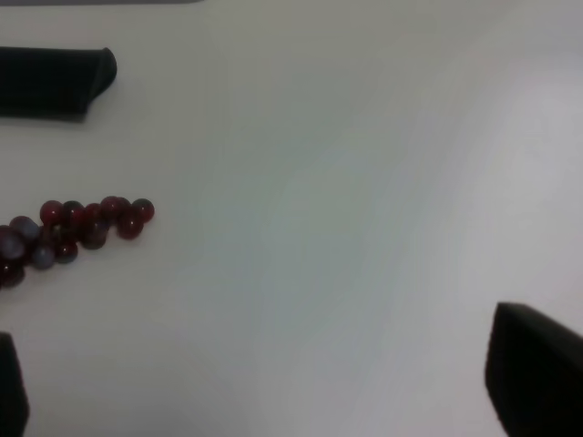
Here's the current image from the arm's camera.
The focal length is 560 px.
Q1. how far is it point (260, 411) to point (268, 376)
Give it in millimeters.
A1. 23 millimeters

Q2. Taking 300 millimeters as the threshold, is point (268, 376) beyond it from the camera? Yes or no?
A2. yes

Q3. Am I right that point (260, 411) is closer to the camera than point (306, 196), or not? Yes or no?
A3. yes

Q4. Give the depth of point (360, 157) relative to the camera. Give it in millimeters.
A4. 471 millimeters

Q5. Measure point (6, 163) to point (95, 199), straight line. Give it in millimeters.
A5. 91 millimeters

